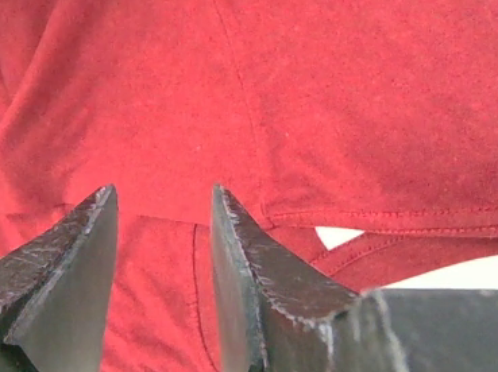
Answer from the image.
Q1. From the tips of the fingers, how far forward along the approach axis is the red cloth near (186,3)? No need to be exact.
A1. 0.14 m

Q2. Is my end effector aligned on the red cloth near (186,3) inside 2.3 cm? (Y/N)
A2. N

